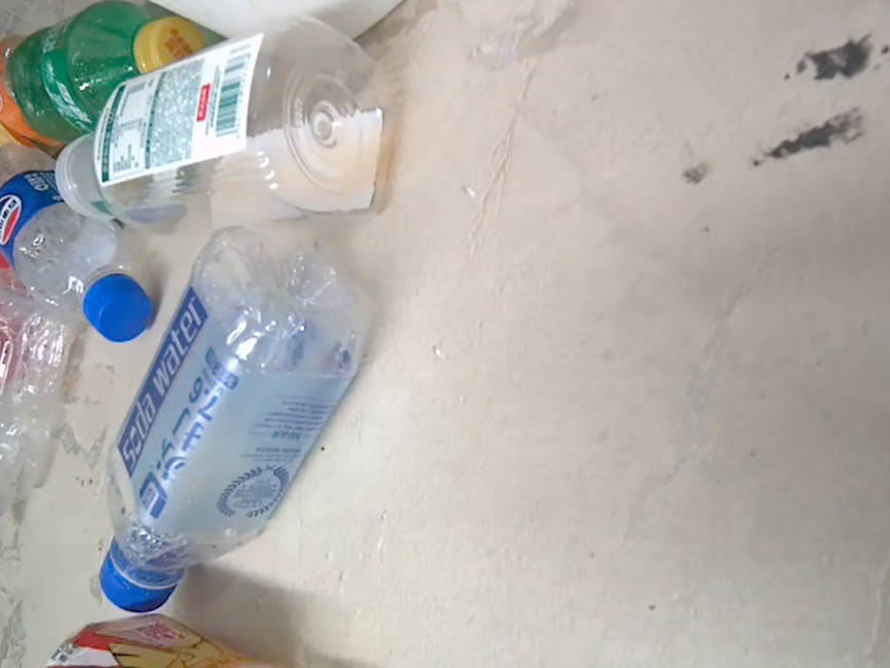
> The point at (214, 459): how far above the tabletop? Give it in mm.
45 millimetres
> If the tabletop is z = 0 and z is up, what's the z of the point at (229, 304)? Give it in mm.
58 millimetres
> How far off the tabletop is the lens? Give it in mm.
184 millimetres
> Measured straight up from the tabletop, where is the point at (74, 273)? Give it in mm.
36 millimetres
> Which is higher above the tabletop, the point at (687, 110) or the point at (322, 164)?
the point at (322, 164)
